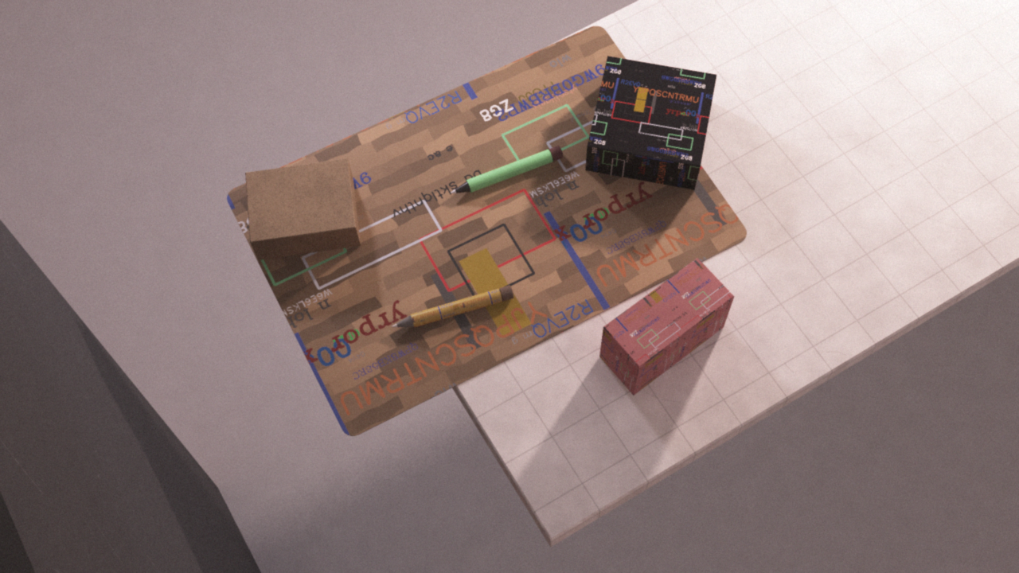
Q: Judging by the image, how wide do you think the box at column 302, row 209 is (meters)? Tell me briefly.
A: Around 0.11 m, I'd say.
Q: Depth of the marker at column 457, row 307 from the viewer (meters)? Tell me briefly.
A: The camera is 1.30 m from the marker at column 457, row 307.
